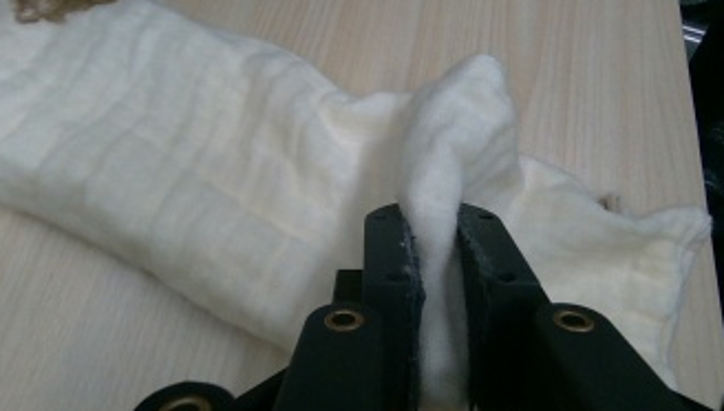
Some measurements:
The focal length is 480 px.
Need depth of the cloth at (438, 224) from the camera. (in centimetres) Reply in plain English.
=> Measured from the camera, the cloth at (438, 224) is 9.8 centimeters away.
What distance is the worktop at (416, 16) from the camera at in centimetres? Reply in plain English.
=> The worktop at (416, 16) has a depth from the camera of 17.4 centimeters.
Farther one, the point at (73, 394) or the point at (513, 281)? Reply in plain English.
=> Between the point at (73, 394) and the point at (513, 281), the one lying at greater depth is the point at (73, 394).
